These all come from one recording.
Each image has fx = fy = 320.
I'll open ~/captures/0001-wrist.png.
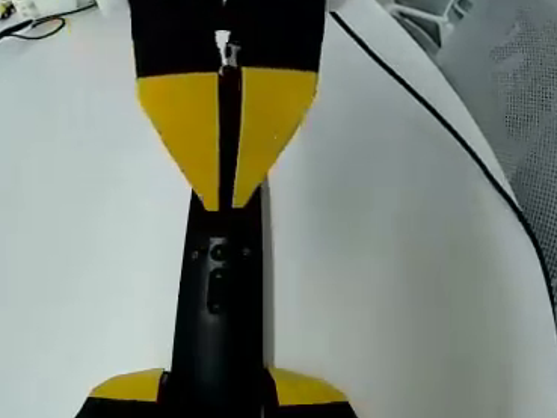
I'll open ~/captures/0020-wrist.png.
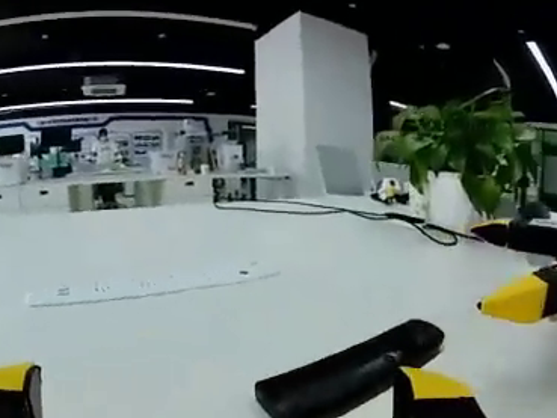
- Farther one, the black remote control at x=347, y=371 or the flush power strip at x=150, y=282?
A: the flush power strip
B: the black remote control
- A
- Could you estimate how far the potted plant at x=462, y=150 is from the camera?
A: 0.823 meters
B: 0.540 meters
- B
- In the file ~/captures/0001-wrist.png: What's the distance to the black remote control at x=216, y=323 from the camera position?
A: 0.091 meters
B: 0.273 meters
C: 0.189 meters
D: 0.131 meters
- D
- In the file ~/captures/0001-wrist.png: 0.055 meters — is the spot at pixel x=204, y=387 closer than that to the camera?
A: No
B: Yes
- A
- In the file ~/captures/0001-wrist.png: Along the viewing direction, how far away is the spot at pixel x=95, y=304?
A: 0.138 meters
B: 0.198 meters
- A
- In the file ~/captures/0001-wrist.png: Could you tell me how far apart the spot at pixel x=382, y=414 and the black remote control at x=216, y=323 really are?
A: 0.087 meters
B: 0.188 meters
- A
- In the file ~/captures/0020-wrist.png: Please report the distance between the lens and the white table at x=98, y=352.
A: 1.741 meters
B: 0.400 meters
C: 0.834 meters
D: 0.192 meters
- D
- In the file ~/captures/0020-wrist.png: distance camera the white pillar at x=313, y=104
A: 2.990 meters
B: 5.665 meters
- A
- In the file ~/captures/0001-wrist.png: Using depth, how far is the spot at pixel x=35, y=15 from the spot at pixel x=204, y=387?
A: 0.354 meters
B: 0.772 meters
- B
